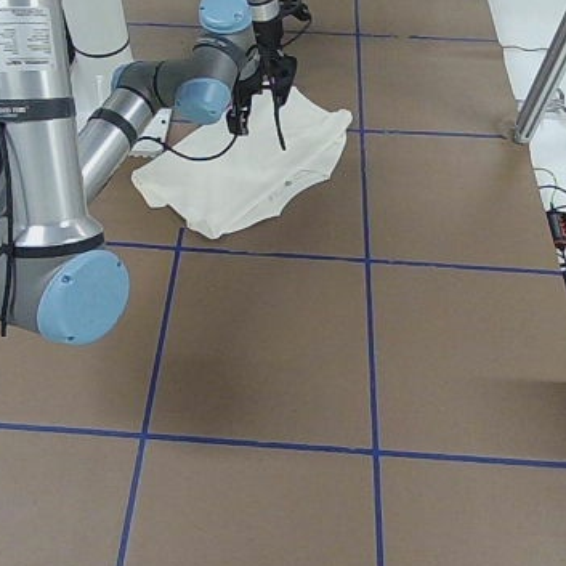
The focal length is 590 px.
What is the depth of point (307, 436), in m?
1.02
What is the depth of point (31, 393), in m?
1.06
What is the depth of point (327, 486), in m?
0.97
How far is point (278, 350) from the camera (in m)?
1.11
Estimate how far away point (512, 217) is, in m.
1.30
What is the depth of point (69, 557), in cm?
91.1
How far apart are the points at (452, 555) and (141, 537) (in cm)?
48.4
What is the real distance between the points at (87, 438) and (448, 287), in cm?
74.6
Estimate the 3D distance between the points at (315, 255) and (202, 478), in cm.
50.6
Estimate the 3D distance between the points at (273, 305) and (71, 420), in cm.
42.9
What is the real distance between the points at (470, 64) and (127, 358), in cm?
121.5
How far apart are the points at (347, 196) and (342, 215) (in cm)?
6.2
